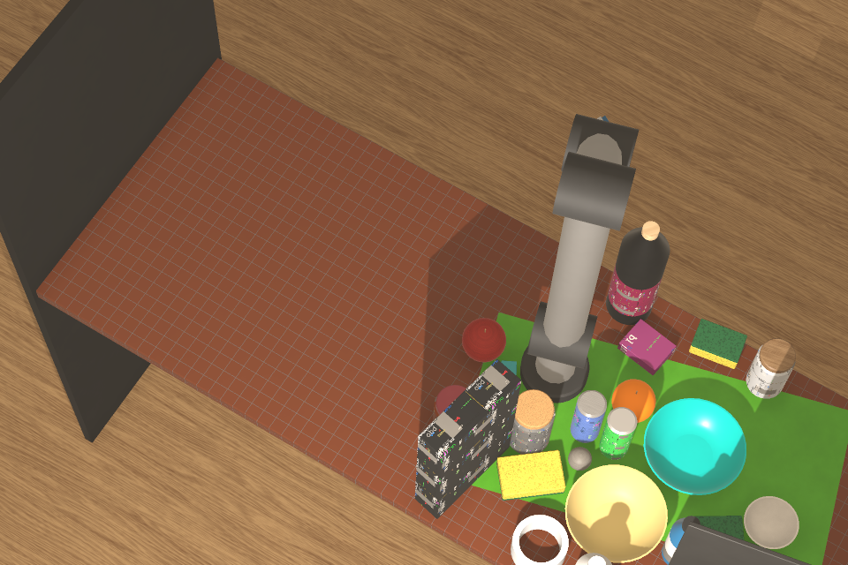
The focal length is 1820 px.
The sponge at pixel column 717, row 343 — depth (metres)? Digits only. 3.38
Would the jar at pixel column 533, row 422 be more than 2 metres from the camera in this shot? Yes
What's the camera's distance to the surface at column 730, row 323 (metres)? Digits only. 4.31
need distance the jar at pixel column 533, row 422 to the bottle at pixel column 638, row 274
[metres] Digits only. 0.33
